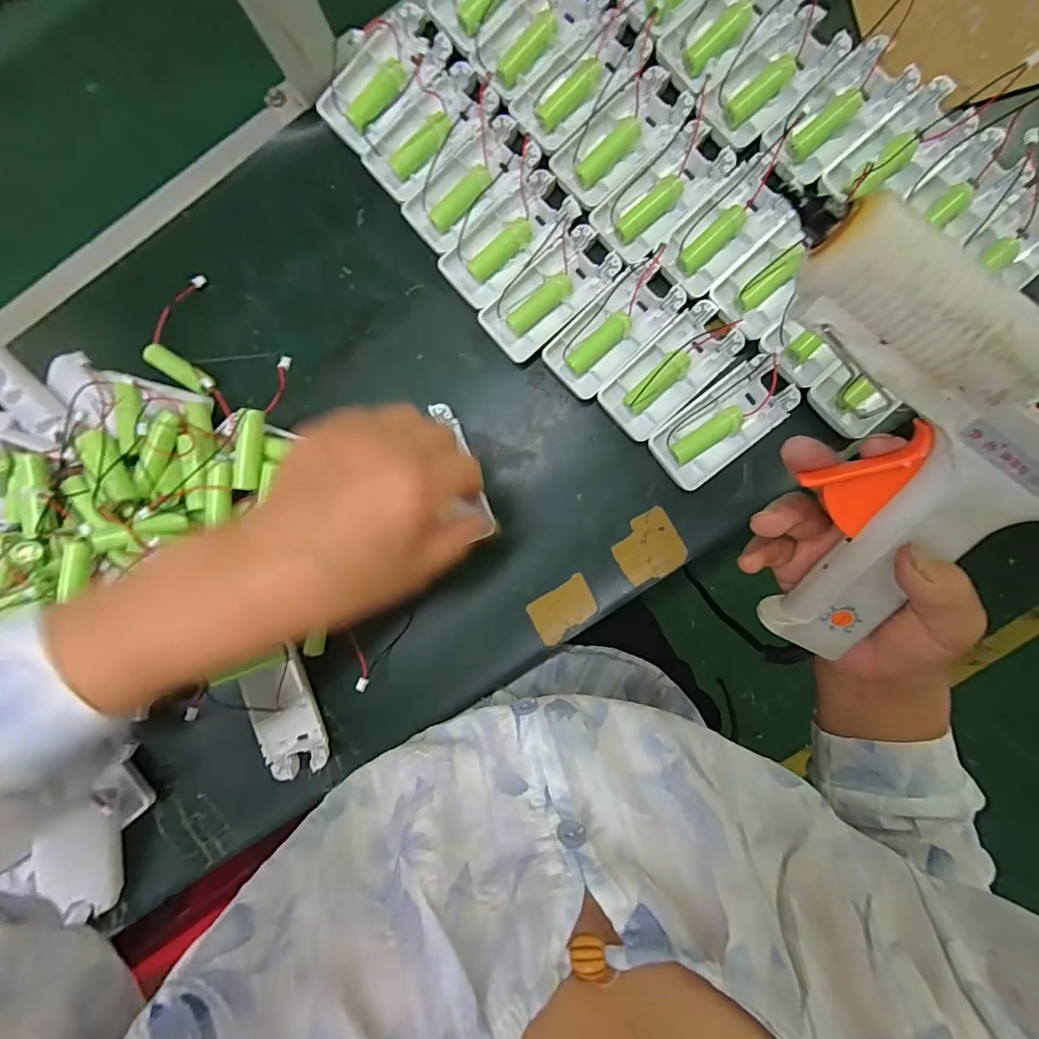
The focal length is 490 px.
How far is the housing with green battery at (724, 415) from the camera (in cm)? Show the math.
Edges: (672, 480), (793, 384)
Real size ≈ 10.0 cm
Size in pixels = √((793 - 672)² + (480 - 384)²) = 154 px
Depth = focal length × real size / size in pixels = 490 × 10.0 / 154 = 31.8 cm
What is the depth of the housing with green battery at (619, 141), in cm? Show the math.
Edges: (576, 201), (688, 94)
Real size ≈ 10.2 cm
Size in pixels = √((688 - 576)² + (201 - 94)²) = 155 px
Depth = focal length × real size / size in pixels = 490 × 10.2 / 155 = 32.2 cm
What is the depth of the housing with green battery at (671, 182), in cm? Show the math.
Edges: (614, 252), (728, 148)
Real size ≈ 10.0 cm
Size in pixels = √((728 - 614)² + (252 - 148)²) = 154 px
Depth = focal length × real size / size in pixels = 490 × 10.0 / 154 = 31.8 cm
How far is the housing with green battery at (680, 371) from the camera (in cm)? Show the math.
Edges: (625, 434), (737, 327)
Real size ≈ 10.1 cm
Size in pixels = √((737 - 625)² + (434 - 327)²) = 155 px
Depth = focal length × real size / size in pixels = 490 × 10.1 / 155 = 31.9 cm
